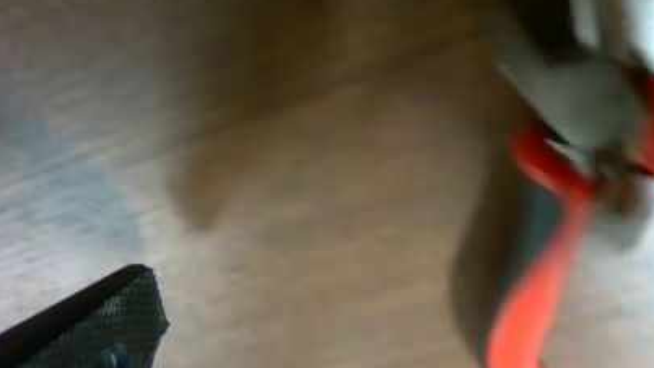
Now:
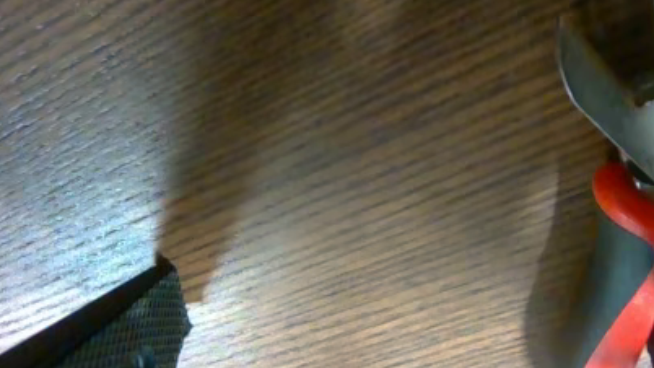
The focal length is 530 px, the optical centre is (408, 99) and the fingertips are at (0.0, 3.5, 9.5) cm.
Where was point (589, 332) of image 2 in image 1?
[503, 282]
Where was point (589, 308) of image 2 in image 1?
[507, 263]
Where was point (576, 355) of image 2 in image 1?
[492, 304]
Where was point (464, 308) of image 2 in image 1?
[397, 262]
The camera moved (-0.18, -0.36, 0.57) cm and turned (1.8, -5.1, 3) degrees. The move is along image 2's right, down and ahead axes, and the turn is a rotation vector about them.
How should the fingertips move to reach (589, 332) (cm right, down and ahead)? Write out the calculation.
Match in image 1: (503, 282)
Lens distortion: small
Without the rotation = (503, 282) rotated by (-1.8, 5.1, -3) degrees = (564, 298)
Shift in y = 298 − 332 = -34 px
Pixels from centre = 298 − 99 = 199 px
Depth = (focal length × move down − pixels from centre × move ahead) ÷ shift = (530 × (-0.36) − 199 × 0.57) ÷ (-34) = (-190.8 − 113.43) ÷ (-34) = -304.23 ÷ (-34) = 8.9 cm
Right of the camera = (x − centre x) × depth ÷ focal length = (589 − 408) × 8.9 ÷ 530 = 3.0 cm
Down from the camera = (y − centre y) × depth ÷ focal length = (332 − 99) × 8.9 ÷ 530 = 3.9 cm
Offset = (right, down, depth) − fingertips = (3.0, 3.9, 8.9) − (0.0, 3.5, 9.5) = (3.0, 0.4, -0.6) cm
Would closing now pinch that exact spot? maybe
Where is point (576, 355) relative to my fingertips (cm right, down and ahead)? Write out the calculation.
Match in image 1: (492, 304)
Lens distortion: small
Without the rotation = (492, 304) rotated by (-1.8, 5.1, -3) degrees = (554, 321)
Shift in y = 321 − 355 = -34 px
Pixels from centre = 321 − 99 = 222 px
Depth = (focal length × move down − pixels from centre × move ahead) ÷ shift = (530 × (-0.36) − 222 × 0.57) ÷ (-34) = (-190.8 − 126.54) ÷ (-34) = -317.34 ÷ (-34) = 9.3 cm
Right of the camera = (x − centre x) × depth ÷ focal length = (576 − 408) × 9.3 ÷ 530 = 2.9 cm
Down from the camera = (y − centre y) × depth ÷ focal length = (355 − 99) × 9.3 ÷ 530 = 4.5 cm
Offset = (right, down, depth) − fingertips = (2.9, 4.5, 9.3) − (0.0, 3.5, 9.5) = (2.9, 1.0, -0.2) cm
Would closing now pinch that exact spot? maybe
